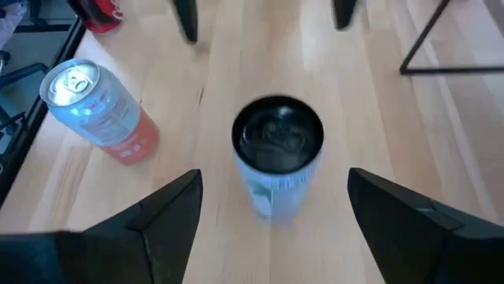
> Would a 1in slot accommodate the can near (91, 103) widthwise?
No
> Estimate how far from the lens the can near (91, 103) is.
About 9in
